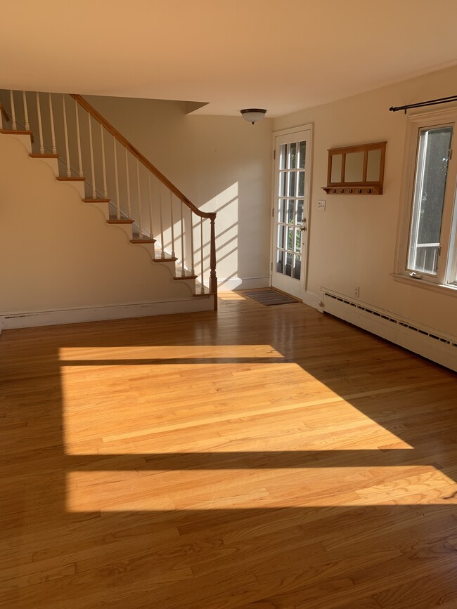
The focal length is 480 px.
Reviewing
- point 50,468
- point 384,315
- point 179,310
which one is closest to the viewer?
point 50,468

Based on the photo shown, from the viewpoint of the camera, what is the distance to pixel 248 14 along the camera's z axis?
8.50 ft

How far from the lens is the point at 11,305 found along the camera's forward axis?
521 cm

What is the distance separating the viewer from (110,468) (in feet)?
8.85

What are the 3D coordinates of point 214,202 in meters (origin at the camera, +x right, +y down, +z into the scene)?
(-0.20, -1.44, 6.82)

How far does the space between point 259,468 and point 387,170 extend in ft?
10.6

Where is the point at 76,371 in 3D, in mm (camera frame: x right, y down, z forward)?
(-1289, 566, 4078)

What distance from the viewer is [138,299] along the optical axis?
18.9 feet

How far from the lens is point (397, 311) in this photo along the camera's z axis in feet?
15.3

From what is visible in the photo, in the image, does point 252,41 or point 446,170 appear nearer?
point 252,41

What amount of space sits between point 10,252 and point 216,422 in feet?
10.5

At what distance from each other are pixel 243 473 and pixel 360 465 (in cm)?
67

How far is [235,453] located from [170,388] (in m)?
1.05

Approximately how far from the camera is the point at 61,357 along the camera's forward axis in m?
4.39

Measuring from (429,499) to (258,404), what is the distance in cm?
134

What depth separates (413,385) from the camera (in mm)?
3803

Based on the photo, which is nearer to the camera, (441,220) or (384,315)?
(441,220)

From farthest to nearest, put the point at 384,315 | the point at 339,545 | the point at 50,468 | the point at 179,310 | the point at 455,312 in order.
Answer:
the point at 179,310
the point at 384,315
the point at 455,312
the point at 50,468
the point at 339,545

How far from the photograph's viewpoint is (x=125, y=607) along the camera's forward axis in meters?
1.82

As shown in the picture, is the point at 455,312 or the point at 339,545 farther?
the point at 455,312

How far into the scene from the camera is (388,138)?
4602 mm

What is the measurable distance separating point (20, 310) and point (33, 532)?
350cm

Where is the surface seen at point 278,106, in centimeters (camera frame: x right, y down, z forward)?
(60, -237, 576)
